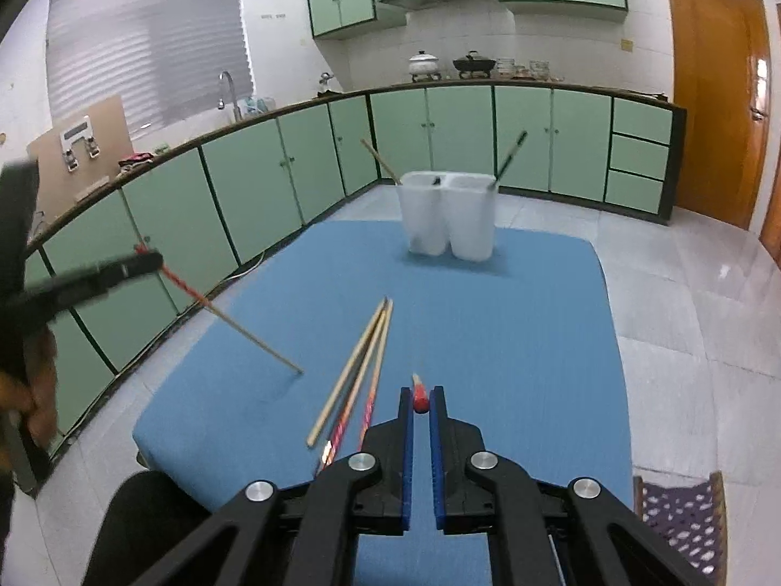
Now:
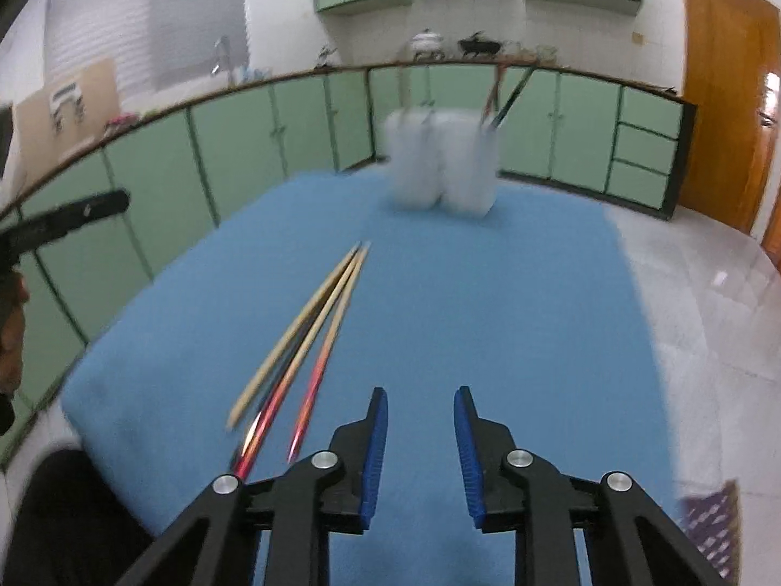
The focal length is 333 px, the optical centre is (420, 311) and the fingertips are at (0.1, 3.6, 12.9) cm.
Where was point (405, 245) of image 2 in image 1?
[423, 294]
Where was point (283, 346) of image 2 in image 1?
[341, 385]
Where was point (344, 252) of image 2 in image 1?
[375, 308]
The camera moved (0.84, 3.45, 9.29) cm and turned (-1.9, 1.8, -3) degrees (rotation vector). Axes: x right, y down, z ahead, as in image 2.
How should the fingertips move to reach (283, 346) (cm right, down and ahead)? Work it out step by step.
Same point in image 1: (341, 385)
Lens distortion: too large to triangulate
Depth by eye ~ 24.2 cm
Right of the camera ~ -10.7 cm
Down from the camera ~ 2.7 cm
From the fingertips = (right, down, depth) - fingertips = (-10.7, 2.7, 24.2) - (0.1, 3.6, 12.9) = (-10.8, -0.9, 11.3) cm
Would closing now pinch that exact spot? no
